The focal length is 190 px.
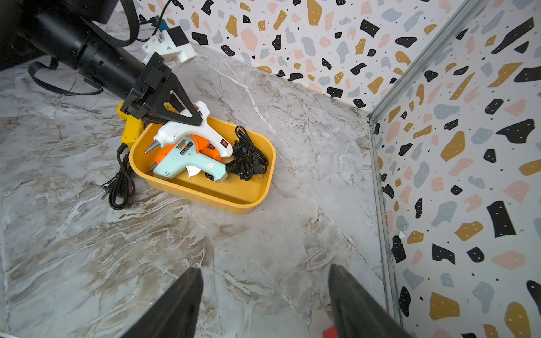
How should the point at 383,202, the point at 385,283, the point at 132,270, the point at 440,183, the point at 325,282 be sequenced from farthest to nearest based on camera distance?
1. the point at 383,202
2. the point at 440,183
3. the point at 385,283
4. the point at 325,282
5. the point at 132,270

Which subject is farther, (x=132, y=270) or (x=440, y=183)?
(x=440, y=183)

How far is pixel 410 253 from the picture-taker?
41.8 cm

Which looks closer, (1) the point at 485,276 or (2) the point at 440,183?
(1) the point at 485,276

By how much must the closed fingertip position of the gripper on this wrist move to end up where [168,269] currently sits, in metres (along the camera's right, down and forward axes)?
(-0.157, 0.100, 0.204)

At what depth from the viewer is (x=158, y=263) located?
301 millimetres

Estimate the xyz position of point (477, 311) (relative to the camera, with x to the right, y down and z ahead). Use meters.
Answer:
(0.322, 0.205, 0.289)

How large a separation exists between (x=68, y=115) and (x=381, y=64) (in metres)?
0.810

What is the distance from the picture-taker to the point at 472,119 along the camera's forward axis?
1.256 feet

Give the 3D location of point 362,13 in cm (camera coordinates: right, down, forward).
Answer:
(25.7, -38.5, 50.6)

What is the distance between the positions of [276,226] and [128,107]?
0.309 meters

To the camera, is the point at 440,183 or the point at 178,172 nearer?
the point at 178,172

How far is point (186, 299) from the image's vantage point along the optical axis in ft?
0.257

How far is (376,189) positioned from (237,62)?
55.3cm

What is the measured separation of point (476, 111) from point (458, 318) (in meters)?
0.360

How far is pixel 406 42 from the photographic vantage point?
52.9 cm

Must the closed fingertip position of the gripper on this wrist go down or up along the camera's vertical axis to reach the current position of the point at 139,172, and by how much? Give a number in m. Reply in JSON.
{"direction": "up", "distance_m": 0.044}

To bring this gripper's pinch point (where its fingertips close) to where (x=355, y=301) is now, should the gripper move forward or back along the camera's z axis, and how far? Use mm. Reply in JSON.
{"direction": "back", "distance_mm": 25}

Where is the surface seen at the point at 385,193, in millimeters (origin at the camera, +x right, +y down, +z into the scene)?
(342, 69, 546)

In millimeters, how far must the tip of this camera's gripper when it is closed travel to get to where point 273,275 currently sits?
268

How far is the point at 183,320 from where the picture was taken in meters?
0.077

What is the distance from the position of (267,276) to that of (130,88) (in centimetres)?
34.0

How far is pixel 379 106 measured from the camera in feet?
2.187

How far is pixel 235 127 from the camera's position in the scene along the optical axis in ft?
1.302

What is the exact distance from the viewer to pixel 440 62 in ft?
1.634

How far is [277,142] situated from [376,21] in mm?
410

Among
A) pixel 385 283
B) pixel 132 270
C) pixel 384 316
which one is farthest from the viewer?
pixel 385 283
